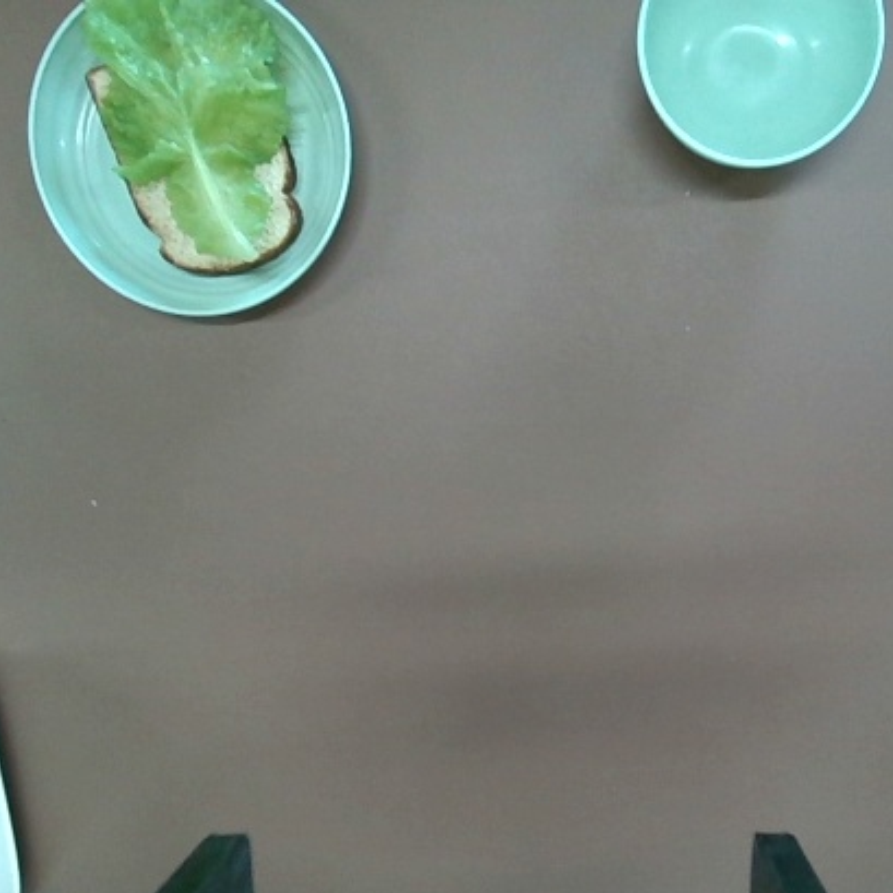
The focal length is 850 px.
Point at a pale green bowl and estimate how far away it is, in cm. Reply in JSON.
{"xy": [756, 81], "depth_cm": 50.2}
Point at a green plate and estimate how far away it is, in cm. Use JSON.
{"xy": [86, 197], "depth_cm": 53.0}
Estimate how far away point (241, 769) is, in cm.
60.7
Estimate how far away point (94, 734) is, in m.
0.607
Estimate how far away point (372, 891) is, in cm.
62.0
